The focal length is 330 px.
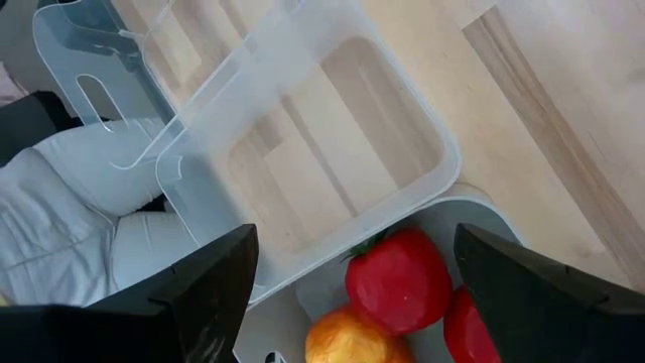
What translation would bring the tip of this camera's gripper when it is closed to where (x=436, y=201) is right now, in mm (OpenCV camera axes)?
(46, -10, 58)

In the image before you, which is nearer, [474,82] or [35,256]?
[474,82]

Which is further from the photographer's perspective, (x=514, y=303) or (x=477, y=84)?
(x=477, y=84)

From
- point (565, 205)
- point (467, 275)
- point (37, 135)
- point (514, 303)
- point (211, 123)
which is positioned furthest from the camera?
point (37, 135)

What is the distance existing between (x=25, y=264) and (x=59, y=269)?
0.186 feet

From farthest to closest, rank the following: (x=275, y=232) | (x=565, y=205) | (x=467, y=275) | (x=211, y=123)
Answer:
(x=275, y=232) → (x=211, y=123) → (x=565, y=205) → (x=467, y=275)

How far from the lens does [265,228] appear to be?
298 millimetres

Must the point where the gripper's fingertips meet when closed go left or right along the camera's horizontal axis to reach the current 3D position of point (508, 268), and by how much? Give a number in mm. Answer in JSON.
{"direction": "right", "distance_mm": 34}

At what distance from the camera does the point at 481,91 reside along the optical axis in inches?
8.31

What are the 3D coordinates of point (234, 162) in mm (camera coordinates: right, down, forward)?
(-85, -20, 297)

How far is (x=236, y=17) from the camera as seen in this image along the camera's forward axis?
0.27 metres

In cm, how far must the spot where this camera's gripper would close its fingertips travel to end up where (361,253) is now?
10.4

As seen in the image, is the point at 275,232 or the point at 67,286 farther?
the point at 67,286

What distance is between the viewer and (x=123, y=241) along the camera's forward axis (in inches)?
28.80

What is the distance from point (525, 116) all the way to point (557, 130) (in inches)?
0.80

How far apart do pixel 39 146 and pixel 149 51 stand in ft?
1.99

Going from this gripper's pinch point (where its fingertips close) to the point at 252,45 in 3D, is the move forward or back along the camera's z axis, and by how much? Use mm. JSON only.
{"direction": "forward", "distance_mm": 76}

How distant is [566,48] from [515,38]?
29mm

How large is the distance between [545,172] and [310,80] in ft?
0.58

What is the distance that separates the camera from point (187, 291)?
6.3 cm

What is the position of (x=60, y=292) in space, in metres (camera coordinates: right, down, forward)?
(-0.546, 0.222, 0.659)

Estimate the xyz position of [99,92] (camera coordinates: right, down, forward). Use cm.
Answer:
(-18.6, -7.5, 26.3)

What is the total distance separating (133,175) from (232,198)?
557 millimetres

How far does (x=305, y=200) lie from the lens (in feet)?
0.91

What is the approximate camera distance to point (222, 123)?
253 millimetres

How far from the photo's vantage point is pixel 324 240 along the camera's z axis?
0.895ft

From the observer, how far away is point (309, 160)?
0.27 m
